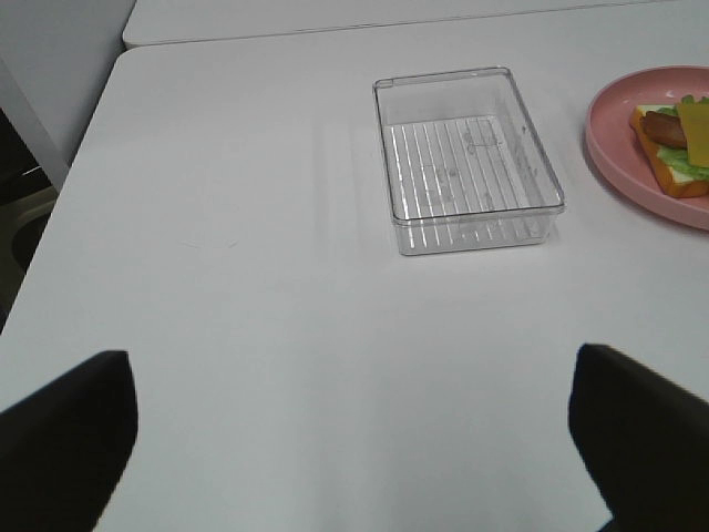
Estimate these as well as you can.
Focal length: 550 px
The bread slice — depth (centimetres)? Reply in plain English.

45.2 centimetres.

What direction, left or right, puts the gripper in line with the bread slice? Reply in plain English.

That's right.

